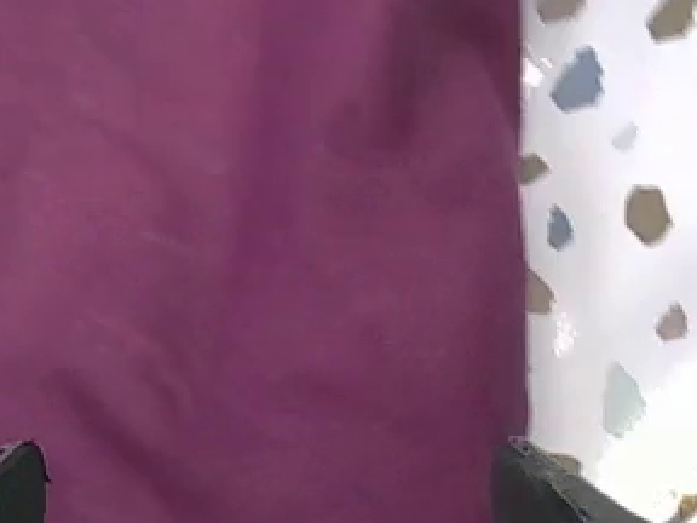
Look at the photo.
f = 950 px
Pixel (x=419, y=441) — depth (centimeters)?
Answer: 23.4 cm
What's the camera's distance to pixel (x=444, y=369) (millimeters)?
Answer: 234 mm
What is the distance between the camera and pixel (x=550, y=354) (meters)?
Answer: 0.267 m
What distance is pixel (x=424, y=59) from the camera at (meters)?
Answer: 0.238 m
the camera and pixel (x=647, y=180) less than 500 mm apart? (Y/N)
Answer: Y
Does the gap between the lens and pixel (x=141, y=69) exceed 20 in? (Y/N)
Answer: N
